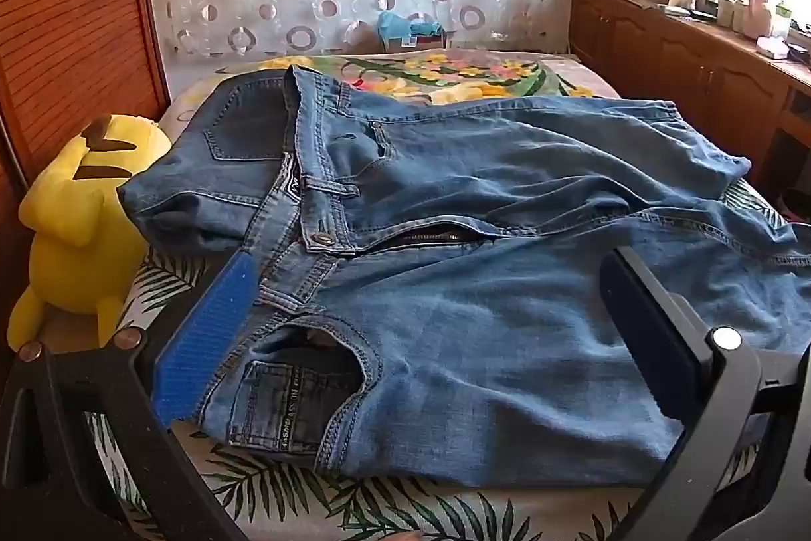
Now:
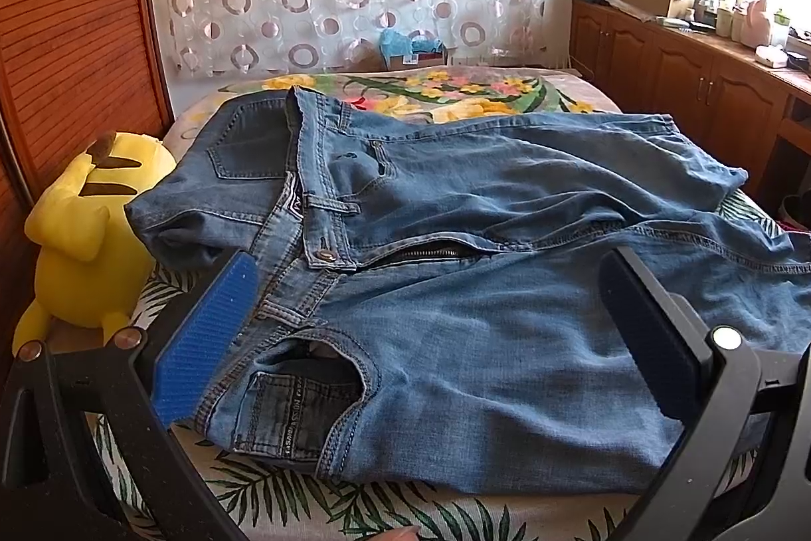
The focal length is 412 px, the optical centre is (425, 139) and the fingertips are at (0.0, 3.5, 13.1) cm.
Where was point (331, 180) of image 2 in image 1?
[330, 161]
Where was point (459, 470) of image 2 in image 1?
[462, 463]
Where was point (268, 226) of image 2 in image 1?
[265, 209]
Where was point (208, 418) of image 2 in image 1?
[202, 409]
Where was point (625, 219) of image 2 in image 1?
[629, 205]
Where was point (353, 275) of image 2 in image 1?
[352, 259]
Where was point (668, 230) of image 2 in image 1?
[673, 217]
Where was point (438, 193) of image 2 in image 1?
[439, 175]
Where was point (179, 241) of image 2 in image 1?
[173, 225]
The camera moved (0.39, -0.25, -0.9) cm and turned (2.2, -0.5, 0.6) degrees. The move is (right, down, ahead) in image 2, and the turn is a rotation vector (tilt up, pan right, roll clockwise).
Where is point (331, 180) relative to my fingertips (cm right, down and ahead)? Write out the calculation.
In image 1: (330, 161)
Lens distortion: small
Corrected for the turn = (330, 161) rotated by (-2.2, 0.5, -0.6) degrees = (334, 178)
Disparity in x = 334 − 331 = 3 px, too small to triangulate
Estimated depth ≈ 37.8 cm
Right of the camera ≈ -8.8 cm
Down from the camera ≈ 3.8 cm
From the fingertips = (right, down, depth) − fingertips = (-8.8, 3.8, 37.8) − (0.0, 3.5, 13.1) = (-8.8, 0.3, 24.7) cm
Is that point where the fingertips would close? no
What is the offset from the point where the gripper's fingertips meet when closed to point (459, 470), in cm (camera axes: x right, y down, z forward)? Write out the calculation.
In image 1: (462, 463)
Lens distortion: too large to triangulate
Estimated depth ≈ 15.7 cm
Right of the camera ≈ 1.7 cm
Down from the camera ≈ 16.6 cm
From the fingertips = (right, down, depth) − fingertips = (1.7, 16.6, 15.7) − (0.0, 3.5, 13.1) = (1.7, 13.1, 2.6) cm
Is that point where the fingertips would close? no
